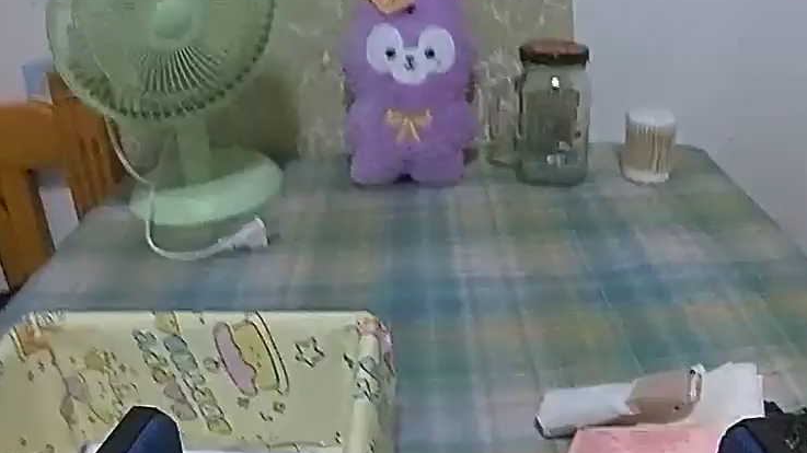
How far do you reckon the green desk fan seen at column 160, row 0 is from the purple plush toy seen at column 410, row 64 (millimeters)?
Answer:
263 mm.
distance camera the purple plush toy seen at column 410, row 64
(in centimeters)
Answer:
67.5 cm.
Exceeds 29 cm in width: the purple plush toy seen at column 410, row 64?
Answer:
No.
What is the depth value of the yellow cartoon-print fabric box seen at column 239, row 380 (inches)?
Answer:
12.7 in.
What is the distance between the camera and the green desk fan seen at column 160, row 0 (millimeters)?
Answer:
512 mm.
